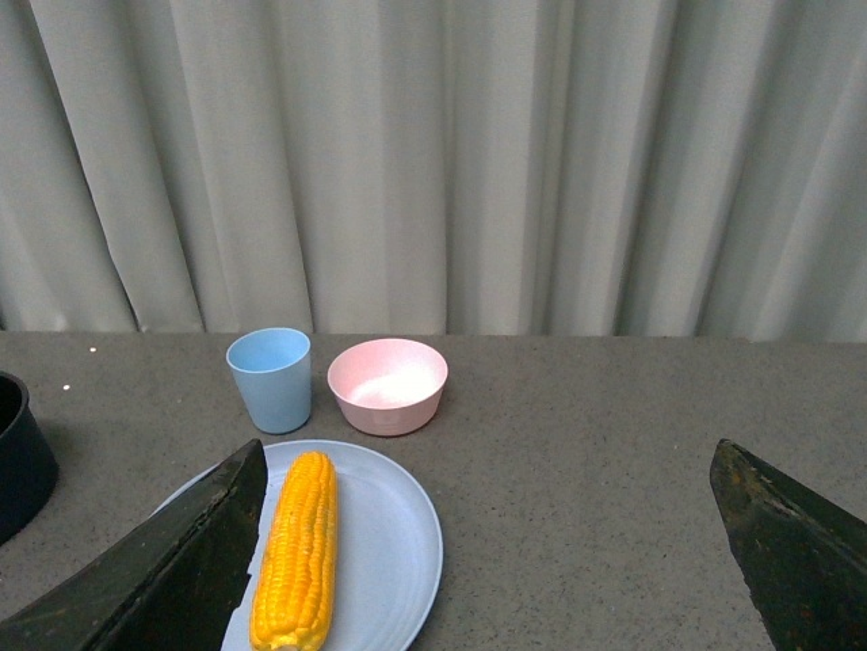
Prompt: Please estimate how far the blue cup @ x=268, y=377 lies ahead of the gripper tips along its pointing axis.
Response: 0.320 m

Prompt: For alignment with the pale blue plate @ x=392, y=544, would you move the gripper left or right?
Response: left

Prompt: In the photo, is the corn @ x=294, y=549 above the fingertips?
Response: no

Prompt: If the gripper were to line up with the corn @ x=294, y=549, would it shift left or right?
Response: left

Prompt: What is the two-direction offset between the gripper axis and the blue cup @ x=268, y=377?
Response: 0.157 m left; 0.207 m down

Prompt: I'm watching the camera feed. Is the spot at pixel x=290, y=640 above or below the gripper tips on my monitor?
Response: below

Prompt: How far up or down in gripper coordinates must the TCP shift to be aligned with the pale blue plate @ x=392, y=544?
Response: 0.271 m down

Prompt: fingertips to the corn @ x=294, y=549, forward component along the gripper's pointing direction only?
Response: 0.156 m

